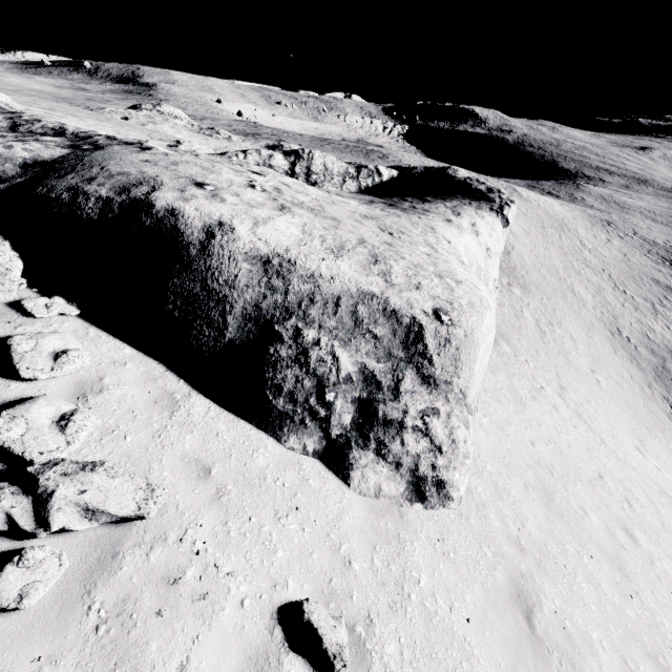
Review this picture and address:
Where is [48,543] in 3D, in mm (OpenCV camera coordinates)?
(-2940, 2123, 3439)

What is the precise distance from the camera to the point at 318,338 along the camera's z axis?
20.7ft

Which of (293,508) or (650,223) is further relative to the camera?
(650,223)

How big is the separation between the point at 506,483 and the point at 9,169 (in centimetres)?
1305

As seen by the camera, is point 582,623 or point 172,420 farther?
point 582,623

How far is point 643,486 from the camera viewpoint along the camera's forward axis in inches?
545

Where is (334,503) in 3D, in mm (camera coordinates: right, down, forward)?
(-25, 2673, 5363)

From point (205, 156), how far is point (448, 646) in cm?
1207

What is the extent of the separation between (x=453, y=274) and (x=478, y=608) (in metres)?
6.77

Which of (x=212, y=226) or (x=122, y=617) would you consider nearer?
(x=122, y=617)

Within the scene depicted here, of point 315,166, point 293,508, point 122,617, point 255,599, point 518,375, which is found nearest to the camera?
point 122,617

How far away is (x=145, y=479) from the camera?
405 centimetres

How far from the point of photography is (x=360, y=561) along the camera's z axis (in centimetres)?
479

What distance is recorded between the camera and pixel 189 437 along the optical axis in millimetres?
5137

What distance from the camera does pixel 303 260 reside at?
6.64 metres

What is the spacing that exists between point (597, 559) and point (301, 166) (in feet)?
66.4

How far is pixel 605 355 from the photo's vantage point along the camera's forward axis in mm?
29766

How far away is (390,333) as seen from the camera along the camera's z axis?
6684 millimetres

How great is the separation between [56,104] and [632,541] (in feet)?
112

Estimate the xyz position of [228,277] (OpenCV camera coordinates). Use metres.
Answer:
(-2.00, -1.08, 6.24)

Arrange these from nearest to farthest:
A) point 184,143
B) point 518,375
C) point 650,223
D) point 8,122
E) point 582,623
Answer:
point 582,623 → point 8,122 → point 518,375 → point 184,143 → point 650,223

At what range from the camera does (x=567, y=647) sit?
5.27 metres

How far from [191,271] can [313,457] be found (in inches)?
159
